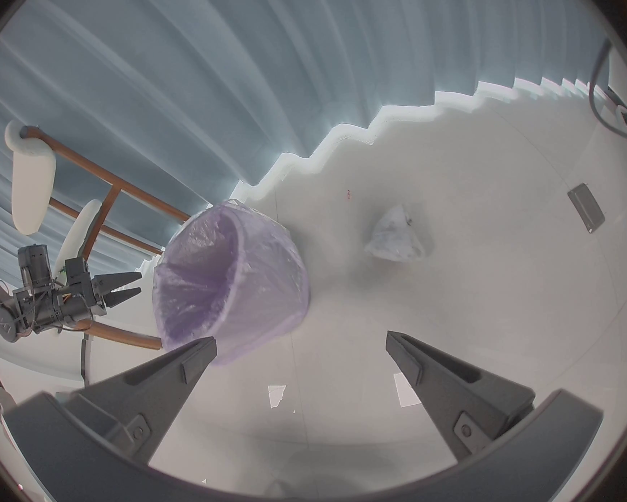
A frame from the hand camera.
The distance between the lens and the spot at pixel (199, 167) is 53.7 cm.
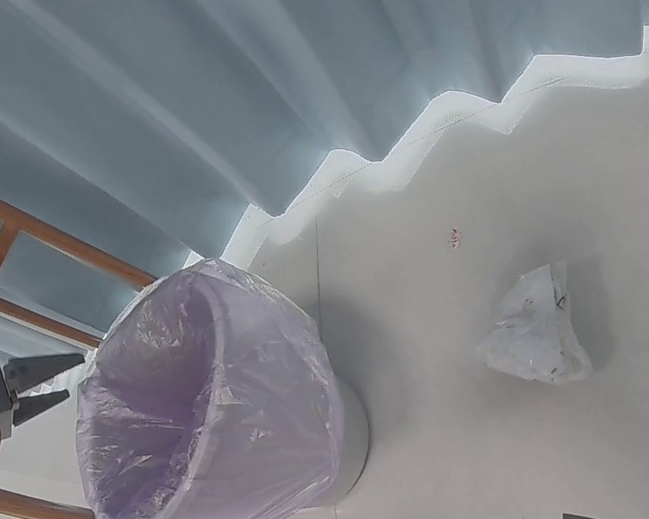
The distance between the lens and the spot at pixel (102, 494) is 26.1 cm.
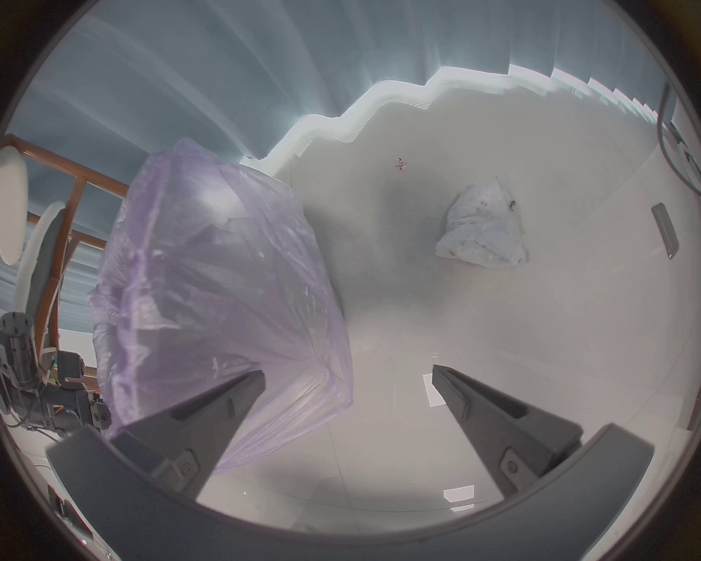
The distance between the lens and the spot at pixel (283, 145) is 44.5 cm.
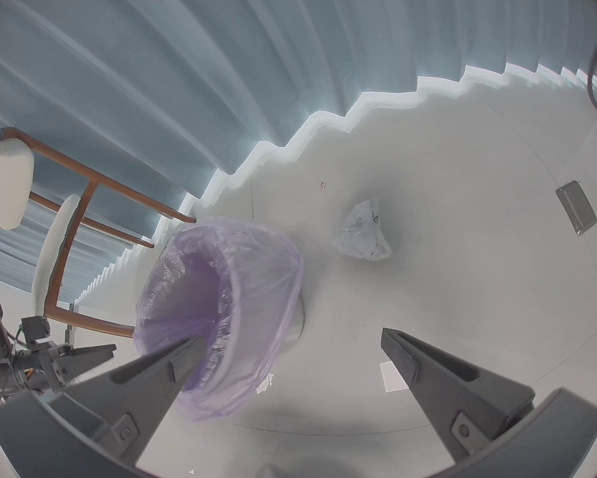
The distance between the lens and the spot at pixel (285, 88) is 46.3 cm.
